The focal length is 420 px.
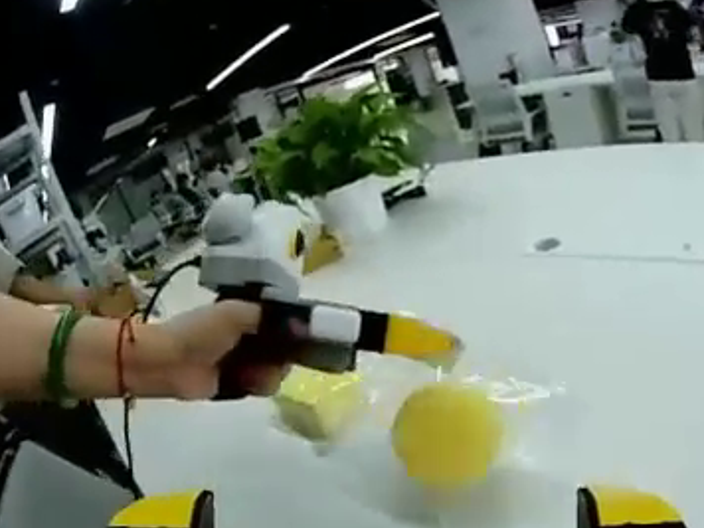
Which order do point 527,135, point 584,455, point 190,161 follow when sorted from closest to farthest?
1. point 584,455
2. point 527,135
3. point 190,161

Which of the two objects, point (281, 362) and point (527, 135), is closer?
point (281, 362)

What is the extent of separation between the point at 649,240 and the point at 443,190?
1.995 ft

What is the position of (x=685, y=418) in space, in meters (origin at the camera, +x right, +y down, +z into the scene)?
(0.258, 0.114, 0.232)

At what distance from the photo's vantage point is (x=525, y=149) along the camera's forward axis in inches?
126.22

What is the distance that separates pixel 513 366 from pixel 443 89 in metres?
5.089

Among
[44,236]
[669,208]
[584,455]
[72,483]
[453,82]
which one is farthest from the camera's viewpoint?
[453,82]

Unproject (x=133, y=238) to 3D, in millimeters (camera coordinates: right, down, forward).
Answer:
(-3013, -421, 5208)

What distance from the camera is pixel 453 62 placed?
4945 millimetres

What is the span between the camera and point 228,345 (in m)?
0.274

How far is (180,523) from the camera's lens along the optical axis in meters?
0.081

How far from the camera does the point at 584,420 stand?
283mm

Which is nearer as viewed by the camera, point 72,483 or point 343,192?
point 72,483

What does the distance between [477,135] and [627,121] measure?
141.2 cm

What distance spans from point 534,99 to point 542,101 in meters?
0.082

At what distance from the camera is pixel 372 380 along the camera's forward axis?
17.93 inches

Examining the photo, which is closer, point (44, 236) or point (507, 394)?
point (507, 394)

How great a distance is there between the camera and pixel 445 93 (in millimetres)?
4819

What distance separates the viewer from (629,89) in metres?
2.367

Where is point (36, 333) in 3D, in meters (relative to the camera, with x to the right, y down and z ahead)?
(-0.256, 0.046, 0.263)

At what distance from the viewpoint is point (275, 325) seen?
268 mm

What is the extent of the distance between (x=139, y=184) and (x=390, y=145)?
17.967 feet

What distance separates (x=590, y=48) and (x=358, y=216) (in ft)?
17.336
